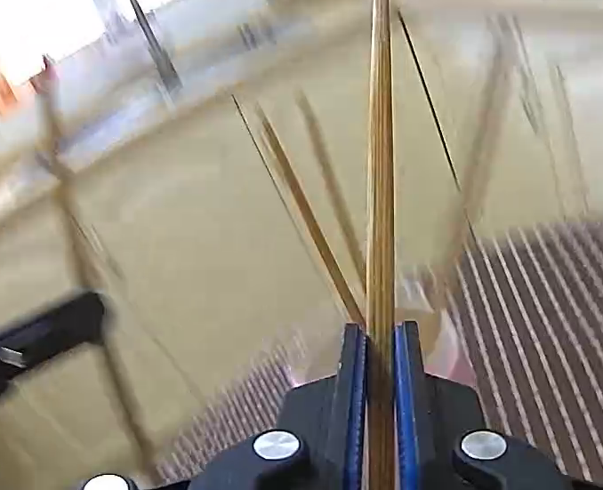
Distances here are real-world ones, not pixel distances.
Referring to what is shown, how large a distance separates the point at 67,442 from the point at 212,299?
23.12 inches

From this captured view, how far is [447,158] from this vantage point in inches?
47.55

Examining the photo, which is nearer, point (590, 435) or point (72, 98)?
point (590, 435)

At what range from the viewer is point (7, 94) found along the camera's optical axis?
1.50 metres

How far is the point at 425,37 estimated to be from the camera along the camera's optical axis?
1.02 m

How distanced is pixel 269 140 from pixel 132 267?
1.368 ft

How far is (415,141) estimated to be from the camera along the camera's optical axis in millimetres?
1269

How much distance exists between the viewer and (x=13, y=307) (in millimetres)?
1139

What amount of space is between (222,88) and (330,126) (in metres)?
0.27

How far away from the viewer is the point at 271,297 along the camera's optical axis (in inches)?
53.15

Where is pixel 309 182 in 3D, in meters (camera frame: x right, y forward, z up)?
(0.019, 1.269, 0.144)

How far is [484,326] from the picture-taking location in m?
0.41

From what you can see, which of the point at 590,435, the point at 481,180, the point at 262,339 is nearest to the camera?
the point at 590,435

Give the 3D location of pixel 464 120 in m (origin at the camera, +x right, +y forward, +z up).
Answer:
(0.324, 1.046, 0.249)

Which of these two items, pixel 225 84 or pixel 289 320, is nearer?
pixel 225 84

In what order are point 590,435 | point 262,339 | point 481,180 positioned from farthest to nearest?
point 262,339, point 481,180, point 590,435

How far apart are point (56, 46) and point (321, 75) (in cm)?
93.5

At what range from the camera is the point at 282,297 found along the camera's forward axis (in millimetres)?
1361

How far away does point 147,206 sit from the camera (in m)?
1.16

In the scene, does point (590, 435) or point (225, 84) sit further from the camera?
point (225, 84)

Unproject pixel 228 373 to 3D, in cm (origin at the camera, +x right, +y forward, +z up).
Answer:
(-19.4, 138.9, -32.9)

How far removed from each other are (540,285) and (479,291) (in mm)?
51

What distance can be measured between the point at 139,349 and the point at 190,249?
0.28 meters
